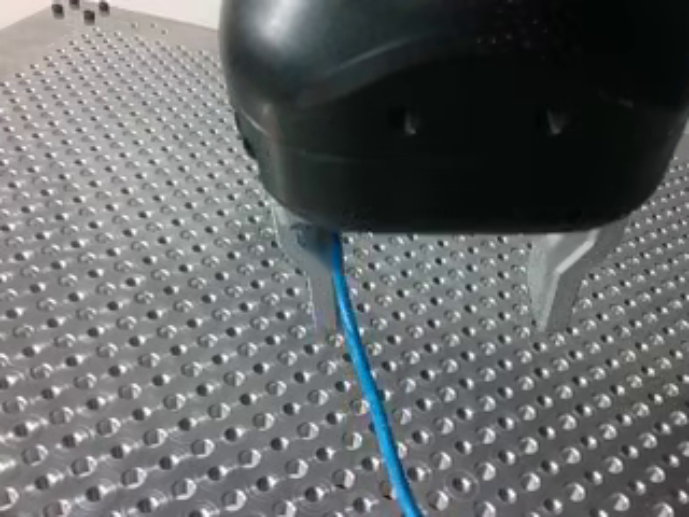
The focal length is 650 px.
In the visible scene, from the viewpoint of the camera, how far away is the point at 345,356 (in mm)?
335

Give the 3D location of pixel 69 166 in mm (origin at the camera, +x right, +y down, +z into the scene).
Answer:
(-175, -58, 435)

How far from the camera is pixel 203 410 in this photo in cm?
29.3

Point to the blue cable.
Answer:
(364, 378)

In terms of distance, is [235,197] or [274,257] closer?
[274,257]

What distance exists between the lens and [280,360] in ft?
1.073

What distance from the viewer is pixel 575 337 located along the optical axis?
368 mm

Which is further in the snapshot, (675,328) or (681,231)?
(681,231)

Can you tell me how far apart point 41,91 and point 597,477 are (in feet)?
1.523

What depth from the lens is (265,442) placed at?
28.4 centimetres

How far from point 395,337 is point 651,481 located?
14.1cm

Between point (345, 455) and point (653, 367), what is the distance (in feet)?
0.617

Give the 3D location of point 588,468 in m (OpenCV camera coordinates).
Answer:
(0.113, 0.097, 0.294)

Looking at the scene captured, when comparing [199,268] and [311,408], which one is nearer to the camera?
[311,408]

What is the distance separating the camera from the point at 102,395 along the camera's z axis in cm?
29.3

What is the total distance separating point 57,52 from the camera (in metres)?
0.573

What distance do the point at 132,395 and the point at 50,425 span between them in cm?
3.5

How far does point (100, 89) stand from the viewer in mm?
530
